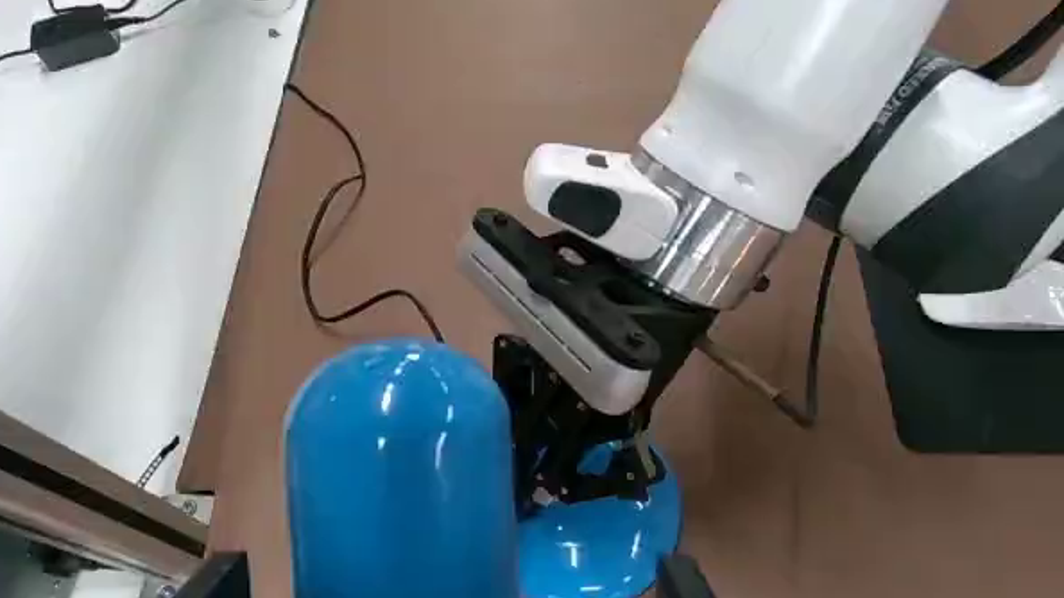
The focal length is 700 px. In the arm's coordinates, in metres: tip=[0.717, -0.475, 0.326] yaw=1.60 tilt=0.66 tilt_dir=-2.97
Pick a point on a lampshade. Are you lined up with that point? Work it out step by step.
Lampshade: at (403, 563)
Spot straight below the gripper: (457, 564)
Error right in the picture: about -0.008 m
Error up in the picture: about -0.004 m
Picture right, in the arm's axes = (cos(yaw), sin(yaw)) = (cos(1.60), sin(1.60)) = (-0.029, 1.000)
Picture up, in the arm's axes = (-sin(yaw), cos(yaw)) = (-1.000, -0.029)
Move = error right * picture right + error up * picture up = -0.008 * (-0.029, 1.000) + (-0.004) * (-1.000, -0.029) = (0.004, -0.008) m
New position = tip + move = (0.717, -0.475) + (0.004, -0.008) = (0.721, -0.483) m
Length of the move = sqrt(0.004^2 + (-0.008)^2) = 0.009 m
Lined up (within 0.02 m)? 0.009 < 0.02, so yes
